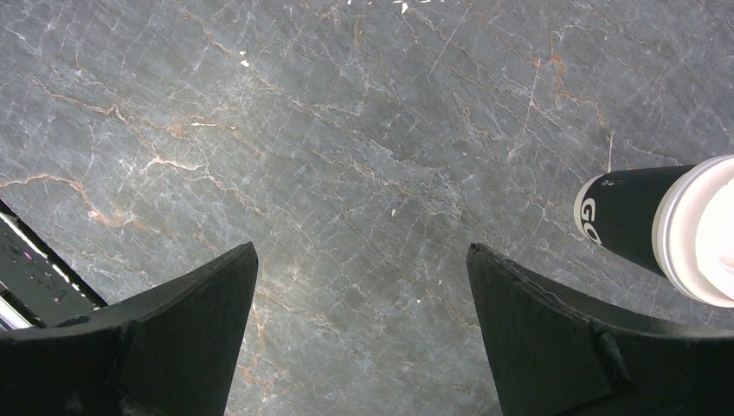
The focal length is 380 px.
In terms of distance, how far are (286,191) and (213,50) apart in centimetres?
11.9

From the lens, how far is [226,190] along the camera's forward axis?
29.4cm

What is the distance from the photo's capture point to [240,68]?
0.28 m

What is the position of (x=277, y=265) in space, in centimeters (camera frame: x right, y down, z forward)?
(-7.2, 4.6, 30.5)

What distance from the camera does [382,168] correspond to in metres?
0.30

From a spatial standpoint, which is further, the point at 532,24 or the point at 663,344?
the point at 532,24

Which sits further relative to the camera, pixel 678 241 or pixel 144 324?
pixel 678 241

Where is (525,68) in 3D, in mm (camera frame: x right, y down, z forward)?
(130, -113, 300)

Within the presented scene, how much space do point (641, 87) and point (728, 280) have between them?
178mm

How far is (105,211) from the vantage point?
0.948 ft

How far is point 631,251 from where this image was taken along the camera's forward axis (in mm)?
254

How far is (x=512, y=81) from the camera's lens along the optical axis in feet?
0.99

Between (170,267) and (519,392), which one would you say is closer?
(519,392)

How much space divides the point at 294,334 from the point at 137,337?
256 mm

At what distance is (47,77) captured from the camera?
27.3 centimetres

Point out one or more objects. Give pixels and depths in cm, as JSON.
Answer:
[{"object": "round white sip lid", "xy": [703, 232], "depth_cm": 20.2}, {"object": "grey marbled table", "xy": [346, 130], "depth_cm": 29.6}]

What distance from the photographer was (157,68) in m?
0.28

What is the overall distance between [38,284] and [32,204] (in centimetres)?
6.4
